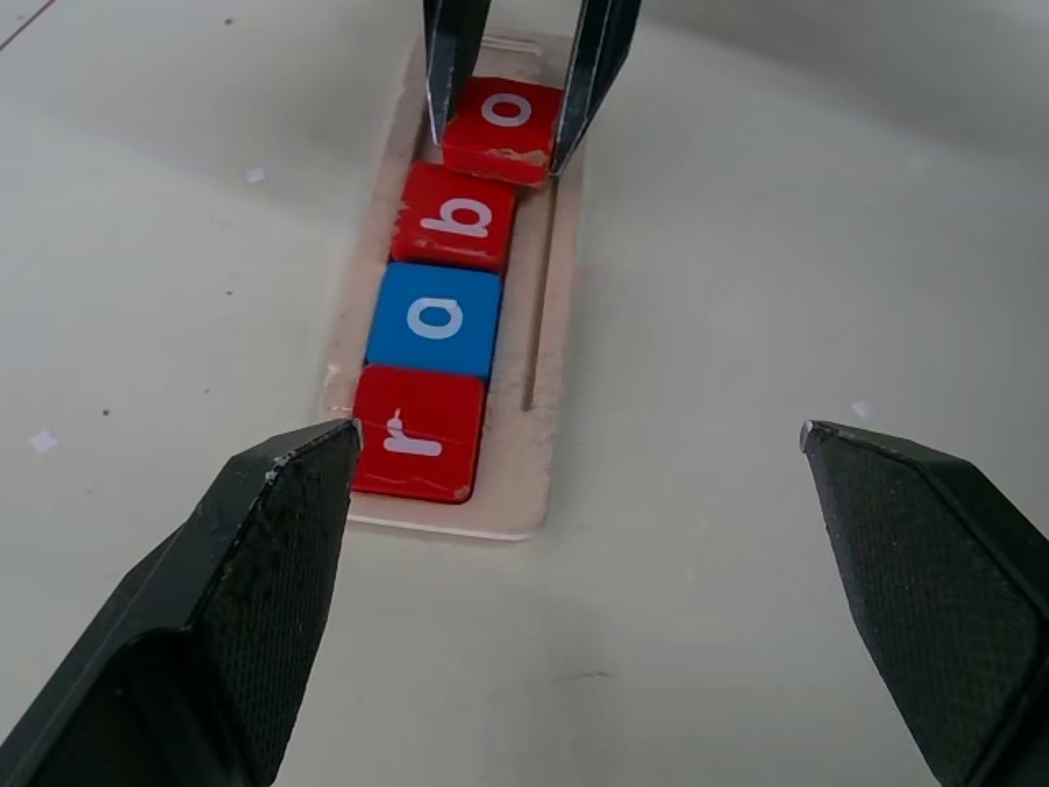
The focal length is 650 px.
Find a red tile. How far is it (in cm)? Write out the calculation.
Position in the image: (456, 217)
Edges: (403, 209), (510, 233)
Size in pixels = √((510 - 403)² + (233 - 209)²) = 110 px
Physical size ≈ 3.0 cm
Distance from the camera = focal length × physical size / size in pixels = 650 × 3.0 / 110 = 17.7 cm
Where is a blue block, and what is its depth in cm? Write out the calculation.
Position in the image: (435, 320)
Edges: (375, 310), (495, 327)
Size in pixels = √((495 - 375)² + (327 - 310)²) = 121 px
Physical size ≈ 3.1 cm
Distance from the camera = focal length × physical size / size in pixels = 650 × 3.1 / 121 = 16.7 cm
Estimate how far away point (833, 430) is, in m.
0.092
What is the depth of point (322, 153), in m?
0.196
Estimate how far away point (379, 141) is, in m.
0.199
